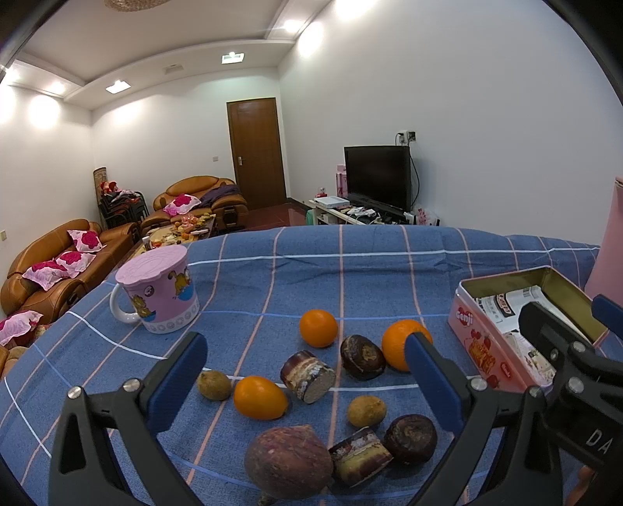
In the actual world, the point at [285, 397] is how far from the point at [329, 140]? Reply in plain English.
About 2.81 m apart.
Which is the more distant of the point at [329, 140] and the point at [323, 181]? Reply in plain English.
The point at [323, 181] is farther.
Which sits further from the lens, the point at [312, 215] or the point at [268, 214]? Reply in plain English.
The more distant is the point at [268, 214].
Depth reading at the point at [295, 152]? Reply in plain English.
Approximately 3.62 m.
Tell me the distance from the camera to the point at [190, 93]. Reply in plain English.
Roughly 3.00 m from the viewpoint.
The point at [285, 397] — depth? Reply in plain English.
Looks like 0.16 m.
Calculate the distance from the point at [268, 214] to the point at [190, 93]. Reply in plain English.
~2.71 m
